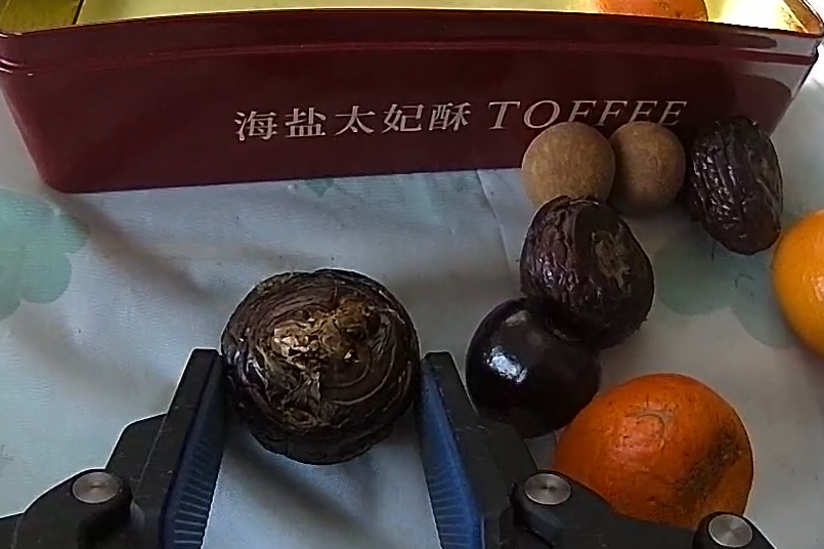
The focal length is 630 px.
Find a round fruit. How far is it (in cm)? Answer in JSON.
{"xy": [321, 379], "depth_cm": 10.6}
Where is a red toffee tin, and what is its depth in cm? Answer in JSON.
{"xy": [398, 116], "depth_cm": 14.6}
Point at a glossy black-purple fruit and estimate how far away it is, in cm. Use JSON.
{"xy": [531, 369], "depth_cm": 11.0}
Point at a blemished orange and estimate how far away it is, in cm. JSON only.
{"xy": [654, 449], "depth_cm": 8.6}
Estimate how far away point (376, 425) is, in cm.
10.8
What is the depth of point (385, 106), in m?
0.143
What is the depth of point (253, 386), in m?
0.109
